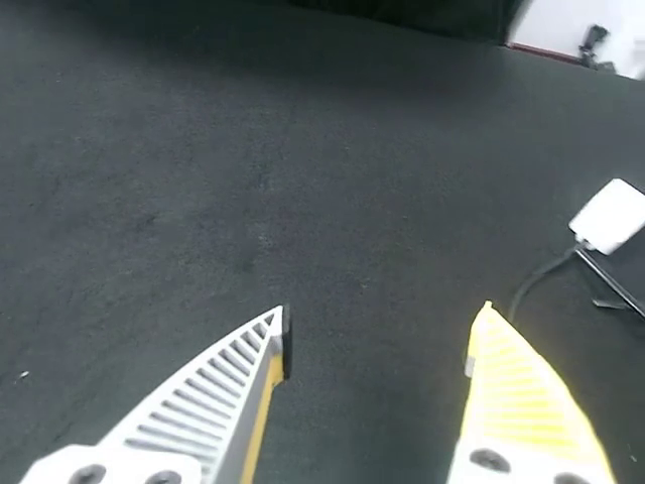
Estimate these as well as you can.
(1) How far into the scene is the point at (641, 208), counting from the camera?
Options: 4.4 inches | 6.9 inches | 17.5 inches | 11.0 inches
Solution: 11.0 inches
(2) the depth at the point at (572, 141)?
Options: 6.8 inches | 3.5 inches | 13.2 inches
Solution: 13.2 inches
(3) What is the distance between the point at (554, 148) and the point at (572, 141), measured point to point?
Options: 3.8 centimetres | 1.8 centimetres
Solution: 1.8 centimetres
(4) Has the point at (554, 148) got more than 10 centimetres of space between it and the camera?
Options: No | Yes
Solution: Yes
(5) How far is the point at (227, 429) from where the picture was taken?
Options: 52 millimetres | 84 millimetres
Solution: 84 millimetres
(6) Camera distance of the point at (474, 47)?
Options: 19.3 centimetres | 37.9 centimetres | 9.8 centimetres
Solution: 37.9 centimetres
